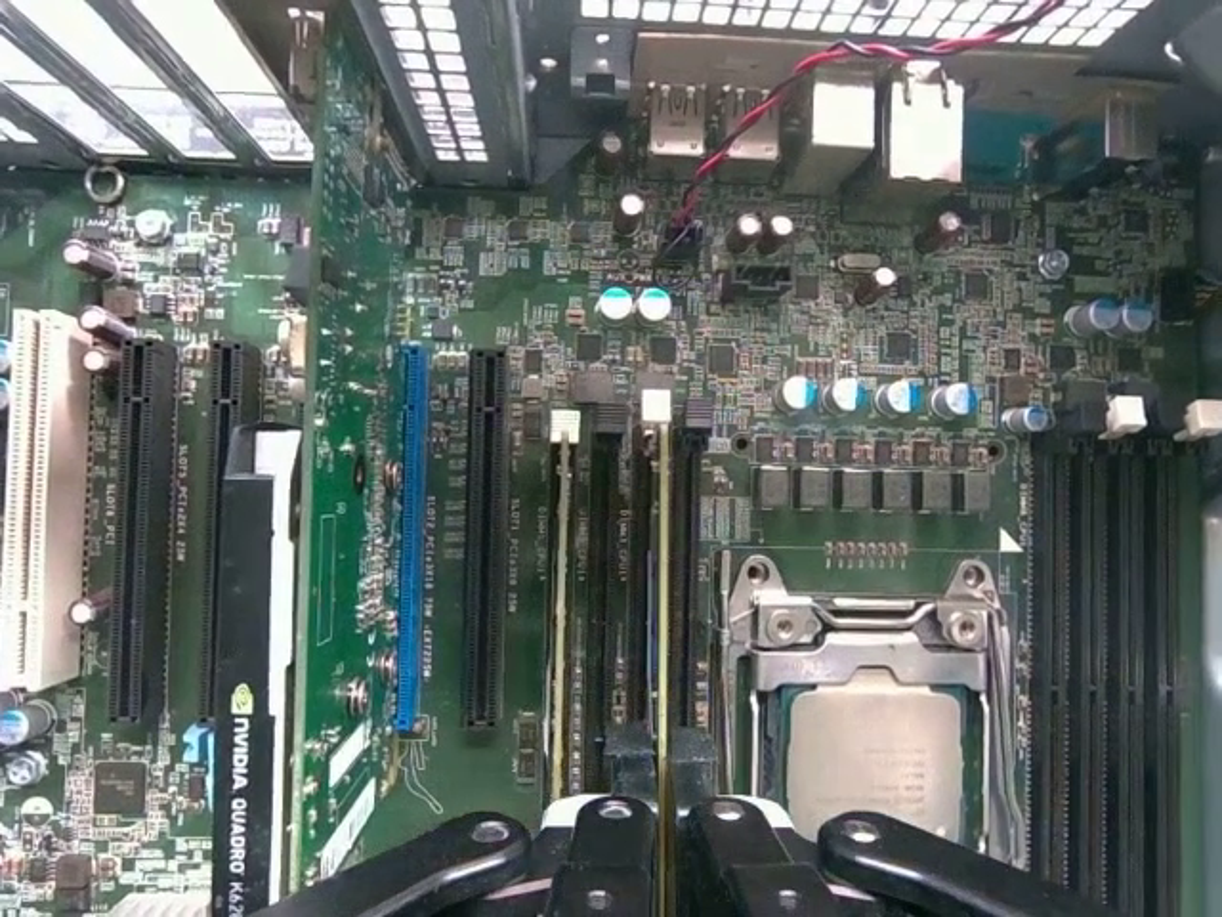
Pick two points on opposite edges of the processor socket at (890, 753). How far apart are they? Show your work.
Real span: about 4.3 cm
Opposite edges: (787, 753), (961, 753)
Apparent span = 961 - 787 = 174 px
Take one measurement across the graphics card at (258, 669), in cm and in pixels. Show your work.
Real span: about 1.1 cm
Opposite edges: (215, 668), (287, 670)
Apparent span = sqrt((287 - 215)^2 + (670 - 668)^2) = 72 px
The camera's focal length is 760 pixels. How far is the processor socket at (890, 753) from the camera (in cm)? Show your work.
Depth = focal length * real span / apparent span = 760 * 4.3 / 174 = 18.8 cm
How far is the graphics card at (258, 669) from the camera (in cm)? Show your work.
Depth = focal length * real span / apparent span = 760 * 1.1 / 72 = 11.6 cm
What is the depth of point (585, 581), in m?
0.185
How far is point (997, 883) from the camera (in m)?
0.095
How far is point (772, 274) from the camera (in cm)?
18.5
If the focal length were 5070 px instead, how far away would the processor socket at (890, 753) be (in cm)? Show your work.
Depth = focal length * real span / apparent span = 5070 * 4.3 / 174 = 125.3 cm
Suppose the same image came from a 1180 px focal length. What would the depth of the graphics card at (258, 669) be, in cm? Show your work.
Depth = focal length * real span / apparent span = 1180 * 1.1 / 72 = 18.0 cm
